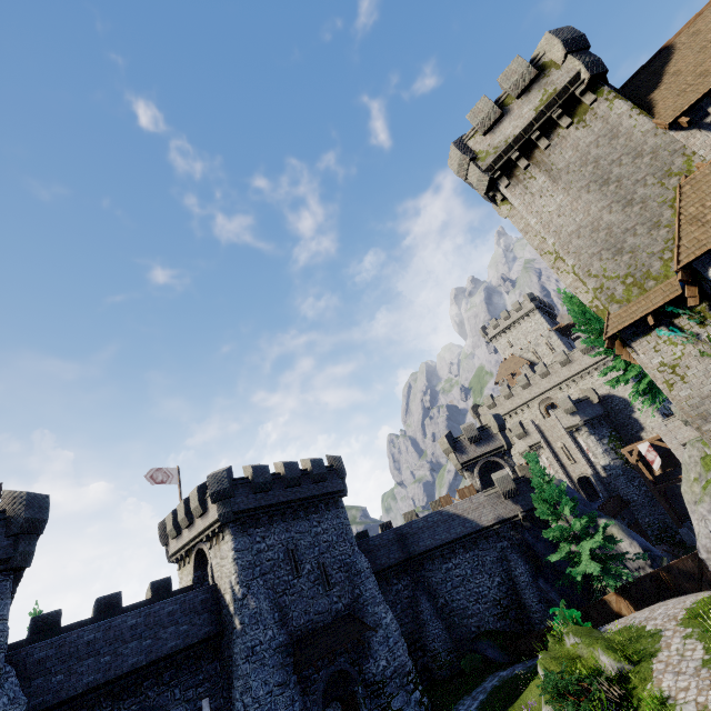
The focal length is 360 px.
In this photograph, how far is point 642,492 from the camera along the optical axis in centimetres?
3906

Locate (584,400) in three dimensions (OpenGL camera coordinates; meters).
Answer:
(28.37, -5.56, -43.97)

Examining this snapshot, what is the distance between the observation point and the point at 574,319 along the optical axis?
26172mm

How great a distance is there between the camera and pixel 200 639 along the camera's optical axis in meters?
20.6

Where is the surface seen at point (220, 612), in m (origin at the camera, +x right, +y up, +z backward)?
(-8.34, -15.88, -21.95)

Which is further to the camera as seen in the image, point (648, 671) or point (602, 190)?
point (602, 190)

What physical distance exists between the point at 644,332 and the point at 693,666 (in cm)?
1171

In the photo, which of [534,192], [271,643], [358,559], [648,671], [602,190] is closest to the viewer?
[648,671]

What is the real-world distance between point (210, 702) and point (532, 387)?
48139 mm

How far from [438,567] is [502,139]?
1257 inches

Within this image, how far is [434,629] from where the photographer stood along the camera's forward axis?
27.9m

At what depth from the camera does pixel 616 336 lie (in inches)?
607

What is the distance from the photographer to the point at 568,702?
1212cm

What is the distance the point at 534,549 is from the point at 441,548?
734 centimetres

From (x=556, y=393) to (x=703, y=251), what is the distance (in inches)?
1679

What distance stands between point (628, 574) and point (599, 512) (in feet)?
31.4

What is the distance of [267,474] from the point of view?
82.7ft

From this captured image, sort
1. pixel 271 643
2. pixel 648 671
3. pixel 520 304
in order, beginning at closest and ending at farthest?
pixel 648 671
pixel 271 643
pixel 520 304

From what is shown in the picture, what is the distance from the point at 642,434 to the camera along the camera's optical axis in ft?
138

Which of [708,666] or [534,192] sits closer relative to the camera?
[708,666]

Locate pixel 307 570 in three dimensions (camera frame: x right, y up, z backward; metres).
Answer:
(-3.28, -14.57, -24.09)

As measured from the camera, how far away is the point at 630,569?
25.8 meters

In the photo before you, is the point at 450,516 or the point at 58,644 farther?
the point at 450,516
